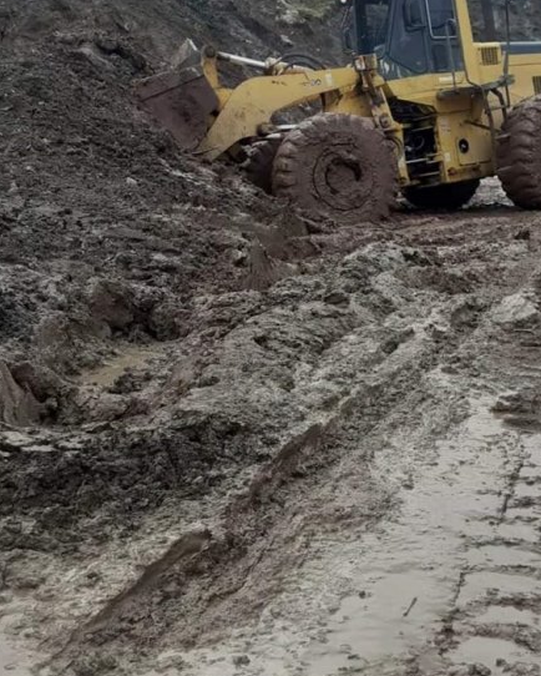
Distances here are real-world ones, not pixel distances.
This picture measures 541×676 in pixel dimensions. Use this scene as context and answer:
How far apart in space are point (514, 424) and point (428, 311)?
1.92m

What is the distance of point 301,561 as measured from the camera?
11.0 feet

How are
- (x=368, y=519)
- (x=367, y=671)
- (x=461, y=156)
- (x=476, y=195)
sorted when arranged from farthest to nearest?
(x=476, y=195)
(x=461, y=156)
(x=368, y=519)
(x=367, y=671)

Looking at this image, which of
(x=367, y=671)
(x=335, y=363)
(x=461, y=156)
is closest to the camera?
(x=367, y=671)

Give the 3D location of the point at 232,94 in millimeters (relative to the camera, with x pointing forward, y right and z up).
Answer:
(10195, -382, 2478)

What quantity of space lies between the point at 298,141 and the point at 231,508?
6437mm

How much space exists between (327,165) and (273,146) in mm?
679

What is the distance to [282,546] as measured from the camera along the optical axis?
11.3ft

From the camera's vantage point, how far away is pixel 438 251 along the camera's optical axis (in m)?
8.26

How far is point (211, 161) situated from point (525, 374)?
5553mm

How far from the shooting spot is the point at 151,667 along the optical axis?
9.18ft

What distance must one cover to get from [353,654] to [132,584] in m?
0.75

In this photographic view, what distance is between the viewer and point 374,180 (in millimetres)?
9847

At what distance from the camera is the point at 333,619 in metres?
3.02

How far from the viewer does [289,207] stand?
29.5 feet

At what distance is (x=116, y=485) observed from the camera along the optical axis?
3.72 m

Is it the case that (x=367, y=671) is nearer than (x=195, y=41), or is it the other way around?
(x=367, y=671)

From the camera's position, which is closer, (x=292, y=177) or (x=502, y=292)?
(x=502, y=292)

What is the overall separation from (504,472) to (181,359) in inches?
75.4

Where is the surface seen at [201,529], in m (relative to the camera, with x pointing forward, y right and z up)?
(3.45, -0.24, -0.66)

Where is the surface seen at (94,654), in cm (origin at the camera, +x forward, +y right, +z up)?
(285, -50, -90)

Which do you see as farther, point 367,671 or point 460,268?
point 460,268

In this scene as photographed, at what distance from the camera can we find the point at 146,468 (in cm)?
381
